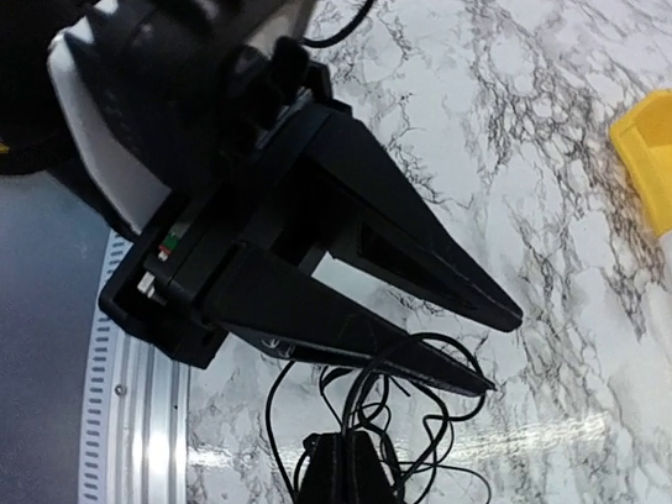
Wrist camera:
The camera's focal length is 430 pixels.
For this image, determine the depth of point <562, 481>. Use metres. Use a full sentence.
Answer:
Along the camera's viewing axis, point <562, 481> is 0.25 metres out.
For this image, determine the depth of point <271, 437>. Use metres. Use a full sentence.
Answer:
Along the camera's viewing axis, point <271, 437> is 0.31 metres out.
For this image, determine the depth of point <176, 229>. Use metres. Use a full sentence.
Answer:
Along the camera's viewing axis, point <176, 229> is 0.11 metres out.
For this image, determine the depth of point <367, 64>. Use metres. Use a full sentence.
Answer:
Along the camera's viewing axis, point <367, 64> is 0.48 metres out.
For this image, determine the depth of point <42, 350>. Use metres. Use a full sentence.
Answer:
Along the camera's viewing axis, point <42, 350> is 0.40 metres out.
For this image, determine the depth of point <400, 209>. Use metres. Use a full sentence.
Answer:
Along the camera's viewing axis, point <400, 209> is 0.11 metres out.
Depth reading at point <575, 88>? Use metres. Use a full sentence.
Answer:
By my estimate, point <575, 88> is 0.40 metres from the camera.
